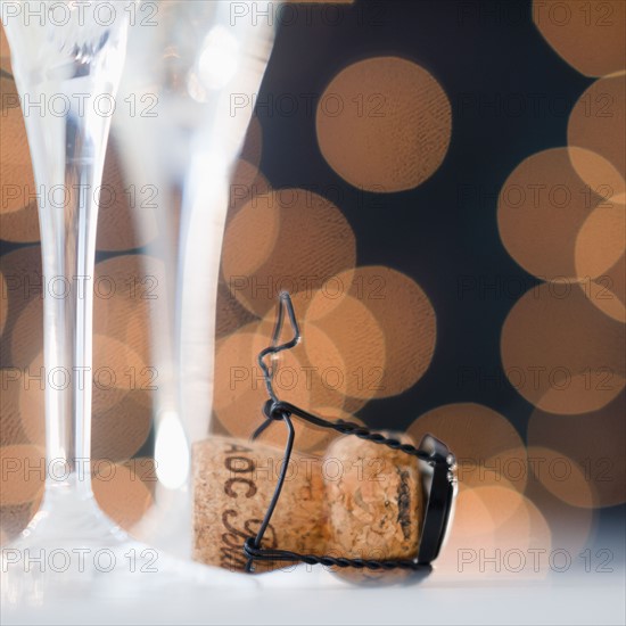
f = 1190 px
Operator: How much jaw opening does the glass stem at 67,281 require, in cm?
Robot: 1.0 cm
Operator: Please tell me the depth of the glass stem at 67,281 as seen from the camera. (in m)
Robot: 0.247 m
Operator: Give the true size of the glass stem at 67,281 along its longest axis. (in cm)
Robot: 8.4 cm
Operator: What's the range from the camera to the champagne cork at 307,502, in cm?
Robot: 23.8 cm
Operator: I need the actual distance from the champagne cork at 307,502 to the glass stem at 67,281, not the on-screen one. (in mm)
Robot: 67 mm
